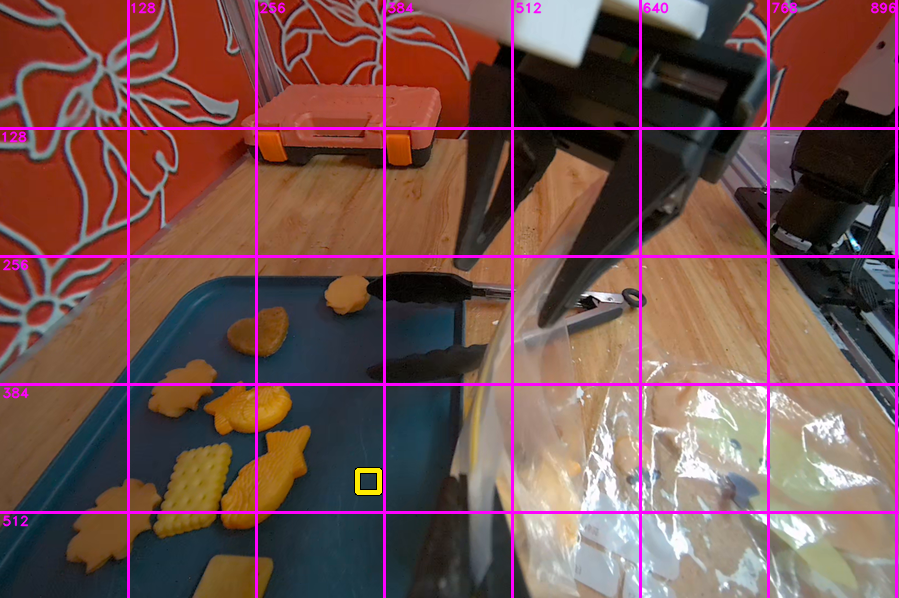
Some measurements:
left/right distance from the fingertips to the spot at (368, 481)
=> Left by 2.8 inches.
